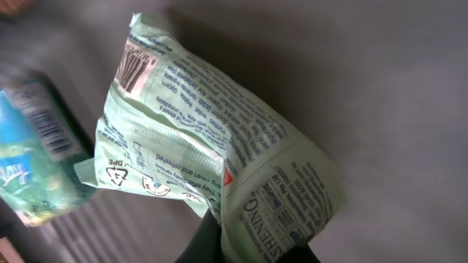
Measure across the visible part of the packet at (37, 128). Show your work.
Real size ≈ 7.8 cm
Endpoints: (30, 79), (51, 217)
Apparent size = √((51 − 30)² + (217 − 79)²) = 140 px
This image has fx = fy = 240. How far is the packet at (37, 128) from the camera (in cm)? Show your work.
Depth = focal length × real size / apparent size = 240 × 7.8 / 140 = 13.4 cm
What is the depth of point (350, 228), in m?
0.114
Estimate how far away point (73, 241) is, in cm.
17.4
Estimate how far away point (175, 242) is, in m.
0.148
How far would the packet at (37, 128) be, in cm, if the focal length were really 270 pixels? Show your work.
Depth = focal length × real size / apparent size = 270 × 7.8 / 140 = 15.0 cm
